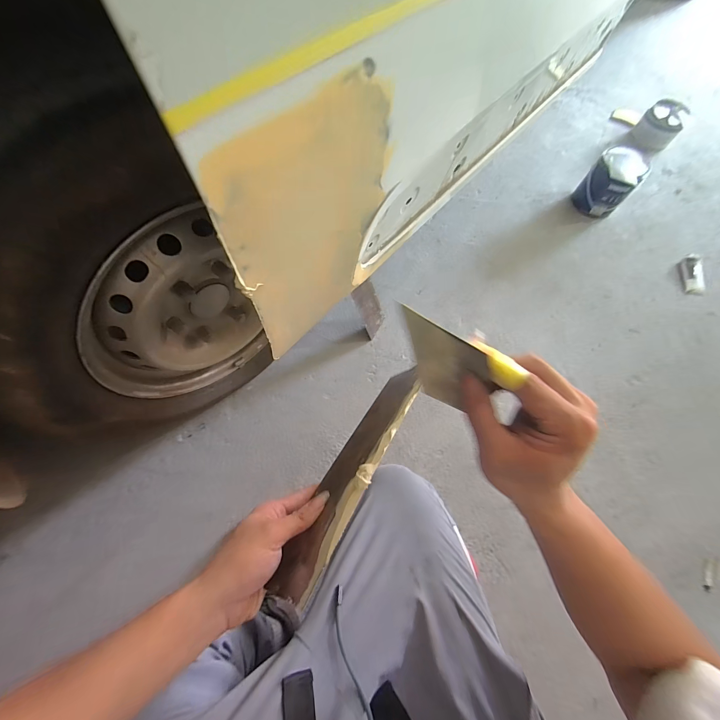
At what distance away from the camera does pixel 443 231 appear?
103.2 centimetres

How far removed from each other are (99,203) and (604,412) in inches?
43.41

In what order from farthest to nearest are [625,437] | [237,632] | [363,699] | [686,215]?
[686,215], [625,437], [237,632], [363,699]

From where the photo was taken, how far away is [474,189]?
1094mm

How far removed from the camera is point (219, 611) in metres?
0.26

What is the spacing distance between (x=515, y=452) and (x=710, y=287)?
1.19 metres

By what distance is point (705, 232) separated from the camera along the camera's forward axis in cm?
99.4

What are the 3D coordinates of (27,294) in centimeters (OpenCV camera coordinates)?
(-33.3, -6.6, 31.5)

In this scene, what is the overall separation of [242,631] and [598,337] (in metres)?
1.04

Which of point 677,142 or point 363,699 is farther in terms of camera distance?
point 677,142

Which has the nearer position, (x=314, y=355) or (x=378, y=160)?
(x=378, y=160)

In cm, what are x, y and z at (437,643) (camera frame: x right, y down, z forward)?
(9.2, 33.8, 37.4)

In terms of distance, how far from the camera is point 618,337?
0.87m

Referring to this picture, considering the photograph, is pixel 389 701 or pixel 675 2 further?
pixel 675 2

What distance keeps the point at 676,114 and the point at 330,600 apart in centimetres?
174.5

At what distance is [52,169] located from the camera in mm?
273

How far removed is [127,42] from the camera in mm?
127

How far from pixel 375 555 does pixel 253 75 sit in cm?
49.7

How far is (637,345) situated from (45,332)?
126.7 centimetres

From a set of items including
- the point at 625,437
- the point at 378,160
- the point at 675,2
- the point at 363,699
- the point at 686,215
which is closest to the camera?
the point at 378,160

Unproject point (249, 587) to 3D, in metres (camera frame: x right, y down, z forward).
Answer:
(-0.092, 0.190, 0.262)

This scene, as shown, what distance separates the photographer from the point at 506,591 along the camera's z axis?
664 millimetres

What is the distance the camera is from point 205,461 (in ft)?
2.39
